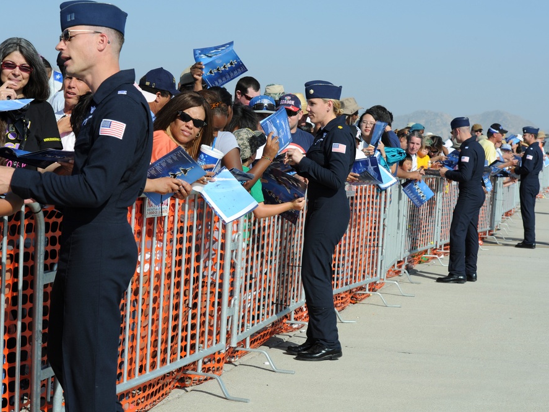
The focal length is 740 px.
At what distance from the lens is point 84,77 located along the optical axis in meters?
3.22

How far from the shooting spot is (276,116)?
607 centimetres

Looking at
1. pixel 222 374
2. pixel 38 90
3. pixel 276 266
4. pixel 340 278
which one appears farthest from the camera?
pixel 340 278

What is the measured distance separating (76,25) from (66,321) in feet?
4.12

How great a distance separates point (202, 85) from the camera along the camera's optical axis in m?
7.69

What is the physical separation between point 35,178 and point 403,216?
8.17 meters

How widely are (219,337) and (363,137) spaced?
5.13 metres

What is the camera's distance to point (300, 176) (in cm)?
658

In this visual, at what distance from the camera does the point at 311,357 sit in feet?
20.4

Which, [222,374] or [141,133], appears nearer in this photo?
[141,133]

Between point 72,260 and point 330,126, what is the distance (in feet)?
11.5

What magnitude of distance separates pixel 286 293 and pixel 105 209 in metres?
4.10

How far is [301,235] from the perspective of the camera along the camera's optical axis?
292 inches

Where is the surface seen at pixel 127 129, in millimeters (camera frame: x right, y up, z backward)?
(-606, 313, -3034)

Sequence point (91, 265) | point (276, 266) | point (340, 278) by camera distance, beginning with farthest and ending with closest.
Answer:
point (340, 278), point (276, 266), point (91, 265)

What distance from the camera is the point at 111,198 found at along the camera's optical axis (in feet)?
10.2

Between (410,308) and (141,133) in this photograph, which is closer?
(141,133)

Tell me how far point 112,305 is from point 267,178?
10.4 feet

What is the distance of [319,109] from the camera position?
629 centimetres

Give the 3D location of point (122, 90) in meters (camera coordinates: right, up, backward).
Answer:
(-0.65, 0.49, -3.13)

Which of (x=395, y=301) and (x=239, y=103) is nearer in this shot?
(x=239, y=103)

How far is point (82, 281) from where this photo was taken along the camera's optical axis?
3099mm

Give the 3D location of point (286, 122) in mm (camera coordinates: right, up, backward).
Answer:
(104, 700, -6180)
